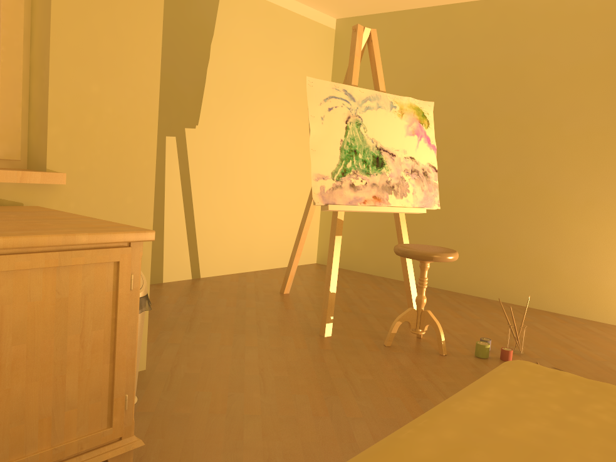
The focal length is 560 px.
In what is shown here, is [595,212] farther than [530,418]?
Yes

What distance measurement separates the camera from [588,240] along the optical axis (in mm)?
4046

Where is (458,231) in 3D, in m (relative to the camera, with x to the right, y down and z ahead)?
(1.27, 0.01, 4.67)

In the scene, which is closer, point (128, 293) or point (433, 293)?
point (128, 293)

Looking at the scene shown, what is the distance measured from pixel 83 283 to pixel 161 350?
53.7 inches

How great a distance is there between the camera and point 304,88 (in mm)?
5154

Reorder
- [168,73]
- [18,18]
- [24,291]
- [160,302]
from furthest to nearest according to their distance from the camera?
[168,73] > [160,302] > [18,18] > [24,291]

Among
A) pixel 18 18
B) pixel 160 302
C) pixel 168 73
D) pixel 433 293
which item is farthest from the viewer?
pixel 433 293

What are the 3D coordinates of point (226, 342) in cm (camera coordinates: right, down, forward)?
(-42, 58, 289)

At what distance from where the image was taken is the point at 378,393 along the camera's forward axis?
2.37 m

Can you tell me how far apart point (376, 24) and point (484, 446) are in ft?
15.3

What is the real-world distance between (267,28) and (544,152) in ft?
8.05

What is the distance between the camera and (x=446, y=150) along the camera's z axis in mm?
4714

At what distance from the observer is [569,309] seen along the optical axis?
4.14 m

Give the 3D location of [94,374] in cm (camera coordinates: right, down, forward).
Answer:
(-56, 38, 147)

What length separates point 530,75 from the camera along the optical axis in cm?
426

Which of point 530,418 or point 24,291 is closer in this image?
point 530,418

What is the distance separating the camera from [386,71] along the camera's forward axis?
505 cm

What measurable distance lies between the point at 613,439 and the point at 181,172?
3543mm

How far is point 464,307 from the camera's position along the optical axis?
4145 mm

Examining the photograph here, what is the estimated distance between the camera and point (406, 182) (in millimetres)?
3498

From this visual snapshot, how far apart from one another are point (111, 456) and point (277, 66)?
391cm

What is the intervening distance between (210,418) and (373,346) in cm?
123
